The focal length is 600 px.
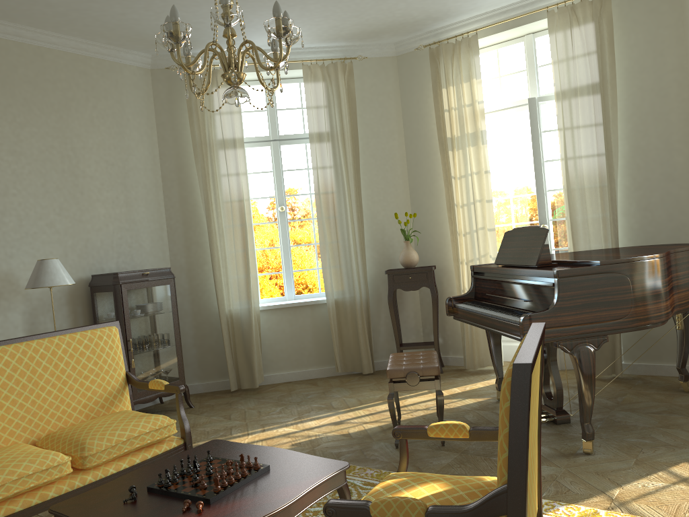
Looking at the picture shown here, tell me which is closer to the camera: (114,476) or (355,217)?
(114,476)

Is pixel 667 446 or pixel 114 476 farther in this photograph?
pixel 667 446

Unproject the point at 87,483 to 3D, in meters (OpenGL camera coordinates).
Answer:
(-1.27, -1.11, -2.94)

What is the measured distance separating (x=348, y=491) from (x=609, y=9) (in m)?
4.73

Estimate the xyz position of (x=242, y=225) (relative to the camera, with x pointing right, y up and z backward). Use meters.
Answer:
(-1.06, 0.35, -6.23)

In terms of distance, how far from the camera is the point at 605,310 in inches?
143

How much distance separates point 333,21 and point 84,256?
129 inches

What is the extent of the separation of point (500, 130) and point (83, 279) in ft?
14.7

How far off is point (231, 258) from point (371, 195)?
1696 mm

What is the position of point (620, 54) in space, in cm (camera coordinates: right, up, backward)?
(247, 183, -534)

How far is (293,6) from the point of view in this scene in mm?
5338

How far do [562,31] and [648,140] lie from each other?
4.11ft

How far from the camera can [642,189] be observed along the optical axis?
5.31 m

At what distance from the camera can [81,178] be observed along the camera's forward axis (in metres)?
5.64

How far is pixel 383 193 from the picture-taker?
670cm

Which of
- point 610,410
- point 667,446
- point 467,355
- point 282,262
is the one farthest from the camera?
point 282,262

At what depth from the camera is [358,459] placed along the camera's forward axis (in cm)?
397

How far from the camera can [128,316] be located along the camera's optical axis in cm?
533

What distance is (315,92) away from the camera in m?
6.41

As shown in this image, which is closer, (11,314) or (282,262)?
(11,314)

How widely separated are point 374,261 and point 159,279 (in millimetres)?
2349

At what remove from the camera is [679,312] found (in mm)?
4189

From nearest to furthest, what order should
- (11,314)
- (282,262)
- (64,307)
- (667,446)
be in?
(667,446)
(11,314)
(64,307)
(282,262)
